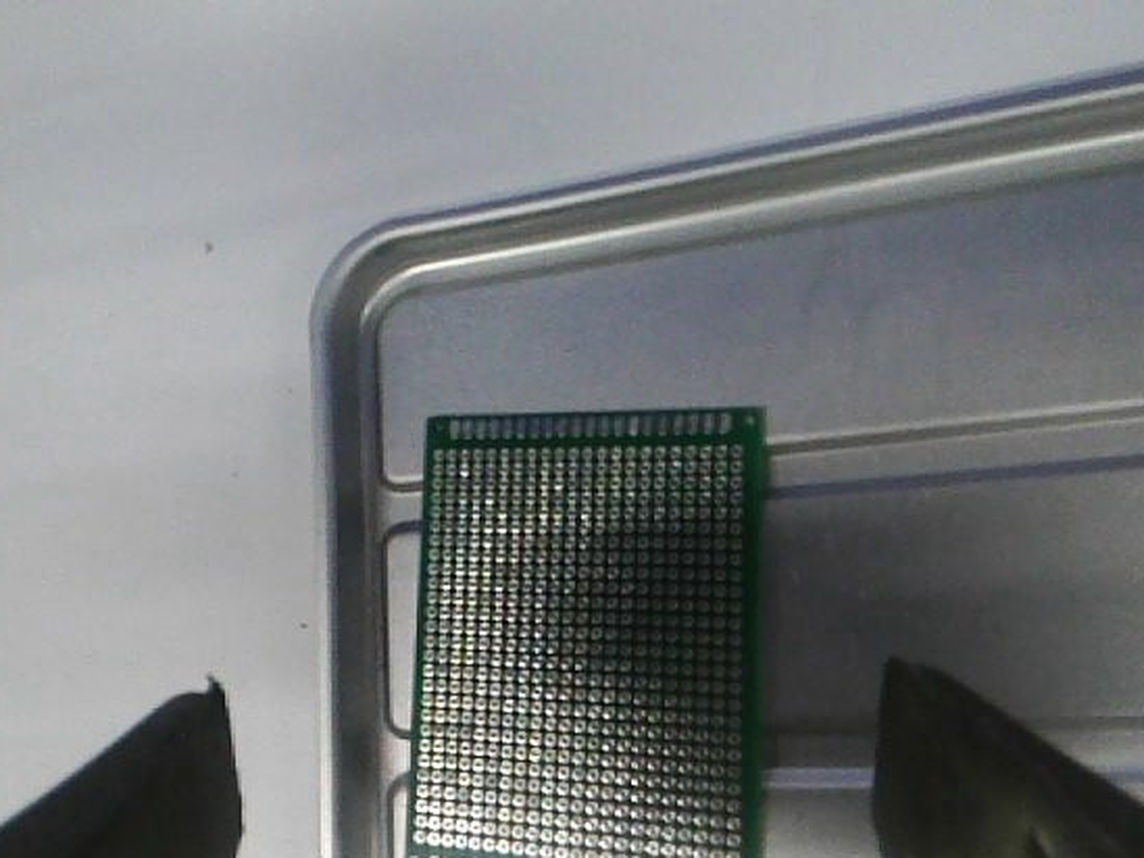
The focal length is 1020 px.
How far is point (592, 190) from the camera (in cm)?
18.1
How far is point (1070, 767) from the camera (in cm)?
9.0
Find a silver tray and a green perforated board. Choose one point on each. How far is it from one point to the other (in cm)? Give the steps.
Silver tray: at (344, 625), depth ≈ 18.7 cm
Green perforated board: at (590, 661), depth ≈ 17.3 cm
Offset in the image plane ≈ 4.4 cm
Depth offset = 18.7 - 17.3 = 1.4 cm
Straight-line distance = √(offset in the image plane² + depth offset²) = √(4.4² + 1.4²) = 4.6 cm
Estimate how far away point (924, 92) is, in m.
0.170
